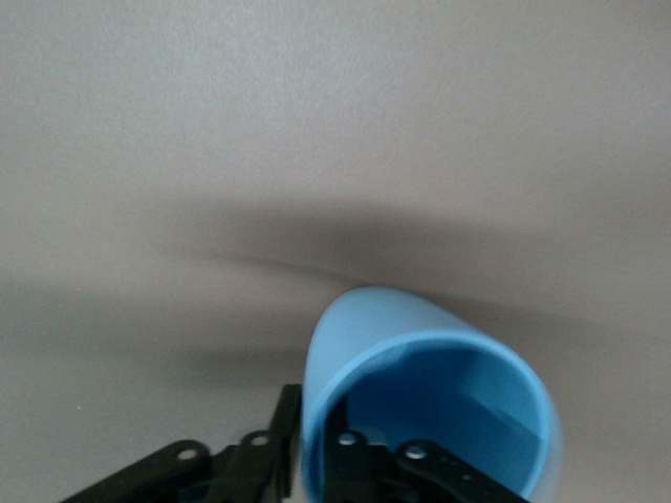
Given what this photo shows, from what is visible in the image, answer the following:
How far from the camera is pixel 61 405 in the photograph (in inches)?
9.27

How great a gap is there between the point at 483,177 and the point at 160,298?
0.18 metres

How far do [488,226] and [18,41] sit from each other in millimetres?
241

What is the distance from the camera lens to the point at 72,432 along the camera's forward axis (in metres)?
0.24

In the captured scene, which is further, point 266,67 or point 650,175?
point 650,175

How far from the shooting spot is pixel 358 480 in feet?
0.30

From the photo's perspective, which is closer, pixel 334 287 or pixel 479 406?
pixel 479 406

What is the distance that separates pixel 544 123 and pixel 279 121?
13.6cm

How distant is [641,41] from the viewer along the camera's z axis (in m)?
0.20

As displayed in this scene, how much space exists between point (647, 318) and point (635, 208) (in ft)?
0.23

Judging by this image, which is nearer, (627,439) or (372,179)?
(372,179)

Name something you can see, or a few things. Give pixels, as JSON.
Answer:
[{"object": "cup", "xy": [419, 341]}]

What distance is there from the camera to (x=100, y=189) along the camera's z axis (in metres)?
0.20

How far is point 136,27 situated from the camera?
18.1 centimetres

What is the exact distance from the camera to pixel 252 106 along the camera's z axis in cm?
19.5

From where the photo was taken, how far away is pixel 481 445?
0.558 ft

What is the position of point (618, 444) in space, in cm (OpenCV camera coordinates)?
(18.7, 12.7, 27.0)

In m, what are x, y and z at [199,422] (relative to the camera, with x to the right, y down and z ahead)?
(-0.085, 0.102, 0.246)
